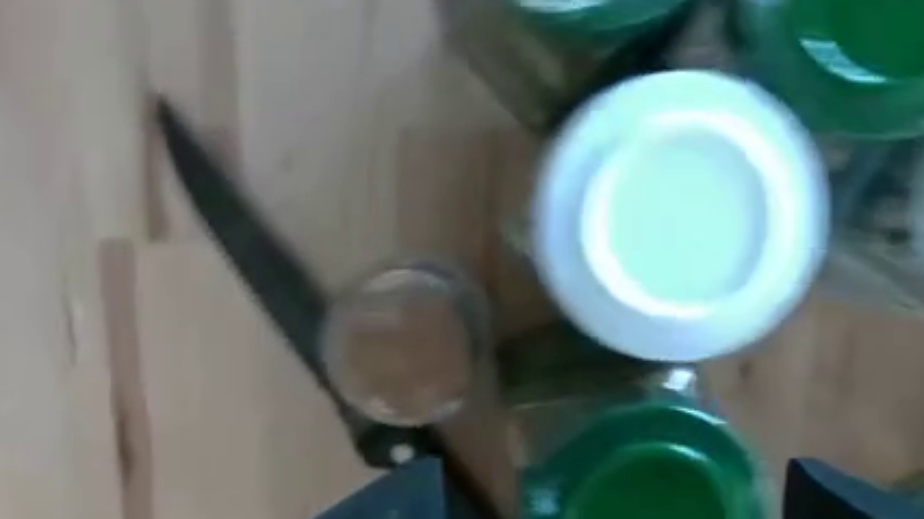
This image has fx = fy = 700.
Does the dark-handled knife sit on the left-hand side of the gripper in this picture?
Yep
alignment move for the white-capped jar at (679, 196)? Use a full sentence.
To line the gripper up with the white-capped jar at (679, 196), it should move 0.9 cm to the right and 4.2 cm up.
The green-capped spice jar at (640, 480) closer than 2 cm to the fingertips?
Yep
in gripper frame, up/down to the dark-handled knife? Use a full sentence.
Aligning the fingers with the dark-handled knife, as seen in the wrist camera, takes a vertical move of 0.8 cm up.
